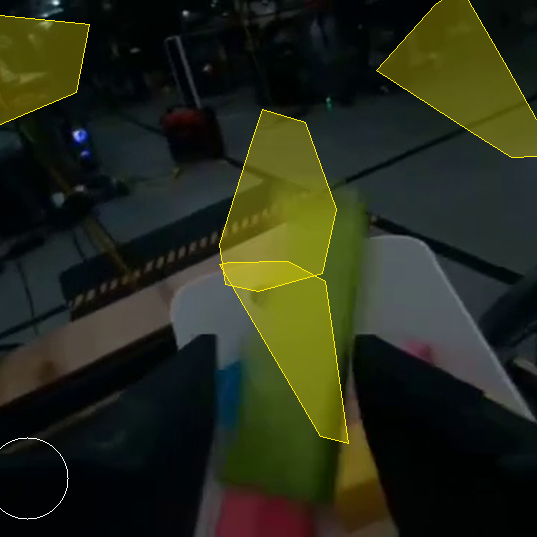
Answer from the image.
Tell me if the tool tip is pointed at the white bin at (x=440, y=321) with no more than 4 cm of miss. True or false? false
